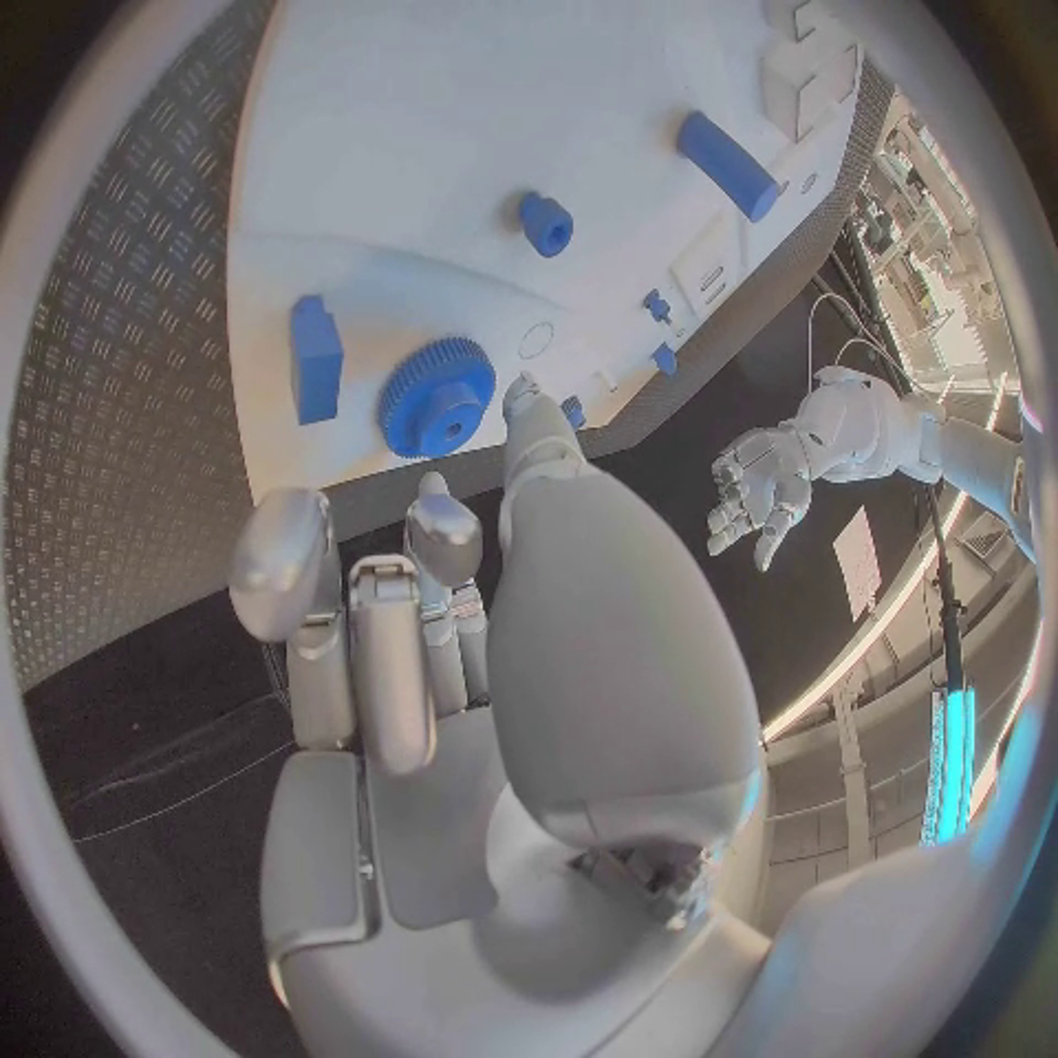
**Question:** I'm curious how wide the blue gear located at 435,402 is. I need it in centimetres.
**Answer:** 5.6 cm.

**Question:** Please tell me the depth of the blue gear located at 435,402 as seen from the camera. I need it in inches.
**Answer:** 4.7 in.

